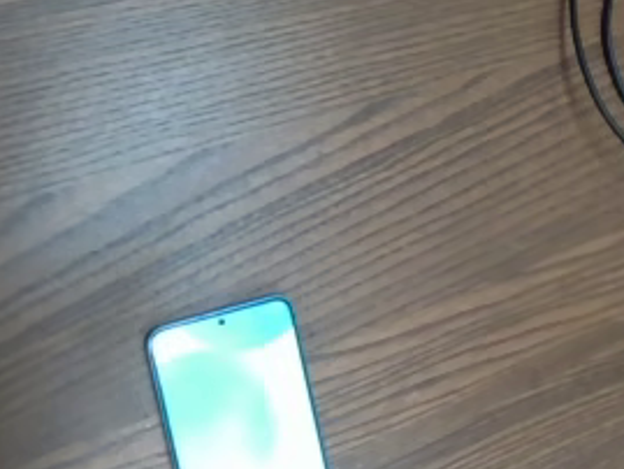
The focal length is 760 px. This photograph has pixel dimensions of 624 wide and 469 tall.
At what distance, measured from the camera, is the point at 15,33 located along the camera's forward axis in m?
0.357

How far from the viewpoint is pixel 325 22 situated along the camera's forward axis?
0.409 m

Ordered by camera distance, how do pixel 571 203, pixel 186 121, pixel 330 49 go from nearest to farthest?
pixel 186 121 < pixel 330 49 < pixel 571 203

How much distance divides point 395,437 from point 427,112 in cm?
18.4

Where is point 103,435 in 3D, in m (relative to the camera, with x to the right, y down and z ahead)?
(-0.100, 0.096, 0.373)

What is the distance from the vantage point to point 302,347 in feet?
1.329

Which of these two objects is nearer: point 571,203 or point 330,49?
point 330,49

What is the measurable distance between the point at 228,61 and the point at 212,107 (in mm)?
26

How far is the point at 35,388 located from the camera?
36.3cm

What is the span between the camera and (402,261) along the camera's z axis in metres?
0.425

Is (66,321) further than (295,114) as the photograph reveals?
No

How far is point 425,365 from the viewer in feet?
1.412

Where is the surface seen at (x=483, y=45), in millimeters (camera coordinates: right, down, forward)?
(103, -113, 441)

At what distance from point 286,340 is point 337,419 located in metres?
0.056

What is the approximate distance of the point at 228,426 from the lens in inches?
15.19

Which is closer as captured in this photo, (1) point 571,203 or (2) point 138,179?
(2) point 138,179

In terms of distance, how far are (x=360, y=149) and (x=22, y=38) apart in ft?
0.593

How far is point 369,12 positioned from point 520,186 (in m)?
0.138

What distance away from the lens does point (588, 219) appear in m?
0.467

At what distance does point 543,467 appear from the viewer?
457 mm

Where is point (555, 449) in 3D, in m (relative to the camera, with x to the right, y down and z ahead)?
(0.148, 0.130, 0.460)

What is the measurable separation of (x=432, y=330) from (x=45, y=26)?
26.0 centimetres

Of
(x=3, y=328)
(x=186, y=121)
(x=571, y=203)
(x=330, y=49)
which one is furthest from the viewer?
(x=571, y=203)
